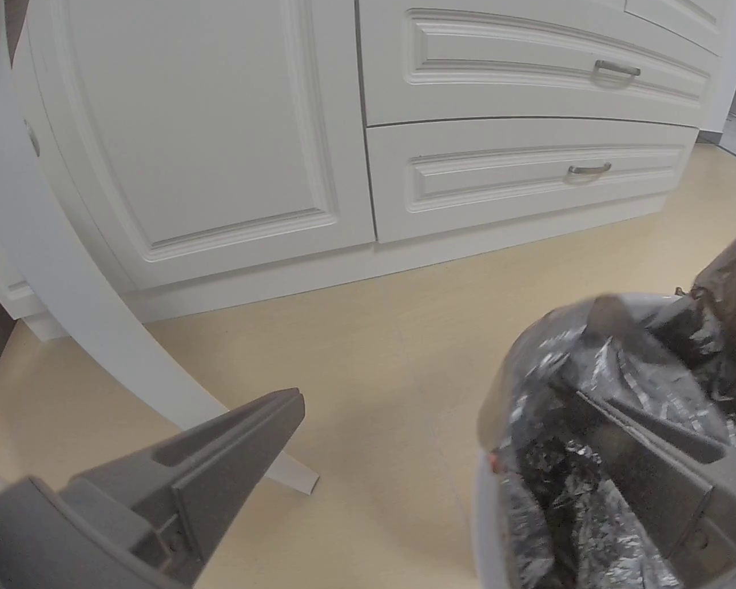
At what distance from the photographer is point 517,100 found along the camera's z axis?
310 millimetres

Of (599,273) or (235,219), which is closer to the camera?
(235,219)

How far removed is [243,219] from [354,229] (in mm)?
156

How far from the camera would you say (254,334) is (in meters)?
0.474

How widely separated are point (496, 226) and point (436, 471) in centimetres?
39.8

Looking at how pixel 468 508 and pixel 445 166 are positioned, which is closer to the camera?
pixel 468 508

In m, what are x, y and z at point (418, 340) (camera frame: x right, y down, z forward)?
(0.072, 0.068, 0.429)

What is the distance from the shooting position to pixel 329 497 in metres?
0.307

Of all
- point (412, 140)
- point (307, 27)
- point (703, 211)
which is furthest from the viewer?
point (703, 211)

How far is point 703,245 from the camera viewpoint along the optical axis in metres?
0.436

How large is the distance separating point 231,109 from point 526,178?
0.431 metres

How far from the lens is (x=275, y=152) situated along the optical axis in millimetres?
333

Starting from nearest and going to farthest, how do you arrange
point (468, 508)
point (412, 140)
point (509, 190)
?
point (468, 508), point (412, 140), point (509, 190)

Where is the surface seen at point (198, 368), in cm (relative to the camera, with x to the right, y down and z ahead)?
(-26.3, 11.7, 44.3)

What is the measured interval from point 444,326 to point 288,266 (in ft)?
0.847

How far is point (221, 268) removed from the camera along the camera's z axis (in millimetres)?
443

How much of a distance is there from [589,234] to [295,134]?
0.612 meters

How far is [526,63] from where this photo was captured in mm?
271

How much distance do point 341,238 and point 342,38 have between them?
0.267 m

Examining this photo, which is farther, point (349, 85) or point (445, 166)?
point (445, 166)

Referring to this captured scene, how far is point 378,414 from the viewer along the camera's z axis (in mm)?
366

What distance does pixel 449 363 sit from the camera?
0.396 metres

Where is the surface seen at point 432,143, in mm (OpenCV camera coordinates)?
(79, -197, 350)
